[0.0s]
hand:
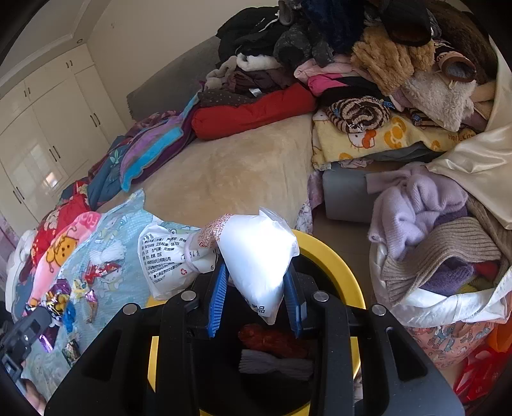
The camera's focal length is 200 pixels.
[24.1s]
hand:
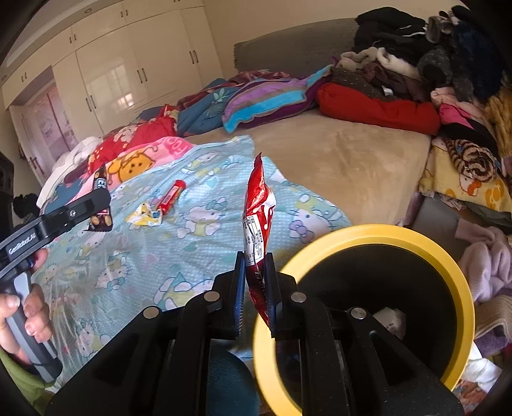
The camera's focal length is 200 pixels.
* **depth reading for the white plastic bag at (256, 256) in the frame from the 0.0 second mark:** 98 millimeters
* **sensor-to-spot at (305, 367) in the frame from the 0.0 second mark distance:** 270 millimeters
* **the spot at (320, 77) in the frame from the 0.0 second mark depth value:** 542 millimeters
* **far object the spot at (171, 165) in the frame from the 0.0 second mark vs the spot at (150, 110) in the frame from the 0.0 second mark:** the spot at (150, 110) in the frame from the 0.0 second mark
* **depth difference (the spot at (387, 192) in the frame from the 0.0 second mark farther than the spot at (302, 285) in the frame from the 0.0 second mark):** 289 millimeters
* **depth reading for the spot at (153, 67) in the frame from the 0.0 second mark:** 1498 millimeters
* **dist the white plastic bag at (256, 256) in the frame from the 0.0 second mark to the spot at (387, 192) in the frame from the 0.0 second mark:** 413 millimeters
